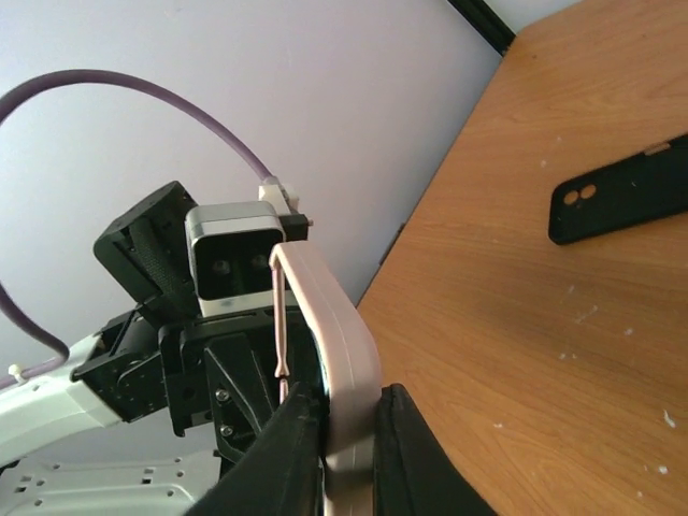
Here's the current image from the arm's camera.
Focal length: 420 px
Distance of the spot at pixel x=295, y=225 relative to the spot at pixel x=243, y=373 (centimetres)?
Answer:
7.2
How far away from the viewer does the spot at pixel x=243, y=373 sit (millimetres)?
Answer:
190
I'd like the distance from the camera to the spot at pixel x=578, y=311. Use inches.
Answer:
14.3
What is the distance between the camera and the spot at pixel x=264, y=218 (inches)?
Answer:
7.7
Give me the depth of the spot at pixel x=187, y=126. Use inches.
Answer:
24.6
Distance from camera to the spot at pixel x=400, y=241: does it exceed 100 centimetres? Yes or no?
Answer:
no
